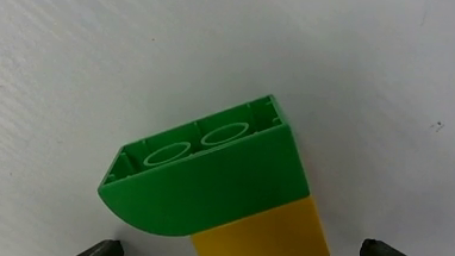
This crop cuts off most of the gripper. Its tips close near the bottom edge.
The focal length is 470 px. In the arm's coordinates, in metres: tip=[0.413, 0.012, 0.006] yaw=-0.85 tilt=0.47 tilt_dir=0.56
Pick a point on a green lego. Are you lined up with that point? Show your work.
Green lego: at (220, 168)
Spot straight below the gripper: (239, 249)
Error right in the picture ≈ -0.005 m
Error up in the picture ≈ 0.038 m
Picture right, in the arm's axes = (cos(yaw), sin(yaw)) = (cos(-0.85), sin(-0.85)) = (0.660, -0.751)
Picture up, in the arm's axes = (-sin(yaw), cos(yaw)) = (0.751, 0.660)
Move = error right × picture right + error up × picture up = -0.005 × (0.660, -0.751) + 0.038 × (0.751, 0.660) = (0.025, 0.029) m
New position = tip + move = (0.413, 0.012) + (0.025, 0.029) = (0.438, 0.041) m
Length of the move = √(0.025² + 0.029²) = 0.038 m
Lined up (within 0.02 m)? 0.038 ≥ 0.02, so no
